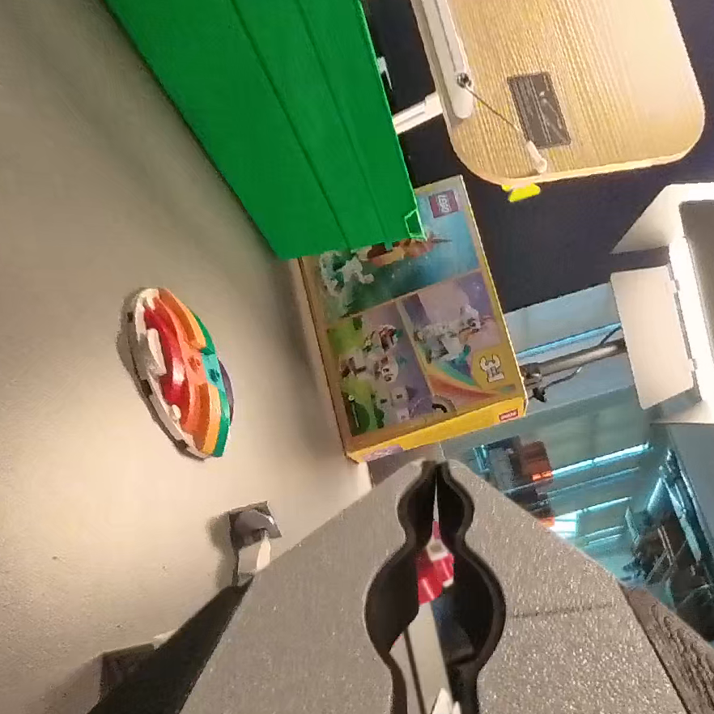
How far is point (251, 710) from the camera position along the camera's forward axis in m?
0.071

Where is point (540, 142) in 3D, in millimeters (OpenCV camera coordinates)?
(162, -171, 606)

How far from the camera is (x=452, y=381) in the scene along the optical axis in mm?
494

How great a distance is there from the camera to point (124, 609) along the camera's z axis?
171 millimetres

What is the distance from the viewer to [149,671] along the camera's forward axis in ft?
0.259

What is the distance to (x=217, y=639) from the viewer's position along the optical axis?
8.3 cm

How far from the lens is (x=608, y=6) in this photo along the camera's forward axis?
0.664m

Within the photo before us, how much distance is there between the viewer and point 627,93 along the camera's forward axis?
631 mm

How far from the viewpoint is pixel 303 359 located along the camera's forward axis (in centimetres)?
47.1

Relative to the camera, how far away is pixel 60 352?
19.4 cm
